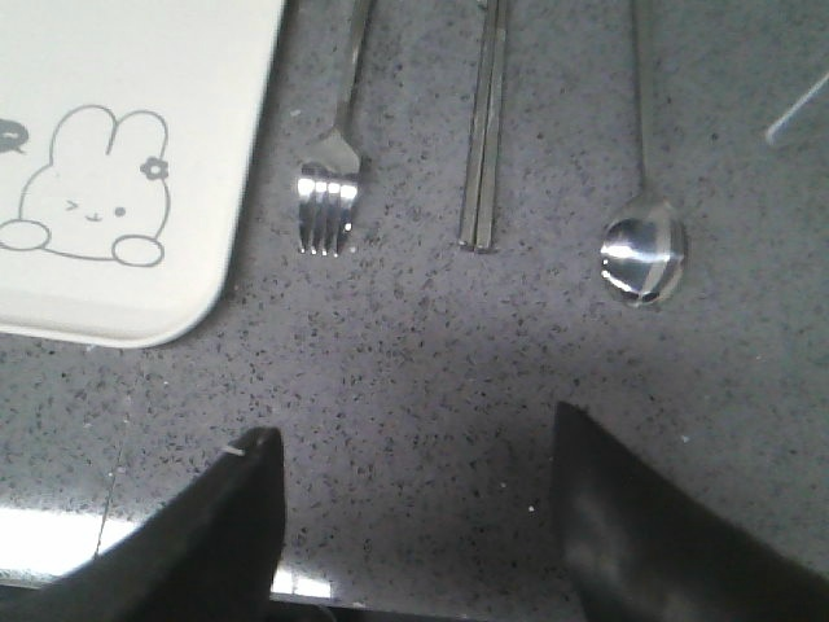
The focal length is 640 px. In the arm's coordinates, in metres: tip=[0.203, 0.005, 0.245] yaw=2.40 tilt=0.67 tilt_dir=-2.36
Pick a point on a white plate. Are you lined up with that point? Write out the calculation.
White plate: pixel (134, 96)
Spot straight below the gripper: (413, 488)
Offset right in the image ~ -0.121 m
Offset up in the image ~ 0.168 m
Image right, in the arm's axes = (cos(yaw), sin(yaw)) = (cos(2.40), sin(2.40)) = (-0.737, 0.675)
Image up, in the arm's axes = (-sin(yaw), cos(yaw)) = (-0.675, -0.737)
Move = offset right * image right + offset up * image up = -0.121 * (-0.737, 0.675) + 0.168 * (-0.675, -0.737) = (-0.024, -0.205) m
Goal = tip + move = (0.203, 0.005) + (-0.024, -0.205) = (0.179, -0.200) m
Distance to move = sqrt((-0.024)**2 + (-0.205)**2) = 0.206 m
Lined up (within 0.02 m)? 0.206 >= 0.02, so no
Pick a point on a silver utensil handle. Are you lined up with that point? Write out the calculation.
Silver utensil handle: pixel (343, 106)
Spot straight below the gripper: (413, 488)
Offset right in the image ~ -0.029 m
Offset up in the image ~ 0.165 m
Image right, in the arm's axes = (cos(yaw), sin(yaw)) = (cos(2.40), sin(2.40)) = (-0.737, 0.675)
Image up, in the arm's axes = (-sin(yaw), cos(yaw)) = (-0.675, -0.737)
Move = offset right * image right + offset up * image up = -0.029 * (-0.737, 0.675) + 0.165 * (-0.675, -0.737) = (-0.090, -0.141) m
Goal = tip + move = (0.203, 0.005) + (-0.090, -0.141) = (0.113, -0.136) m
Distance to move = sqrt((-0.090)**2 + (-0.141)**2) = 0.167 m
Lined up (within 0.02 m)? 0.167 >= 0.02, so no
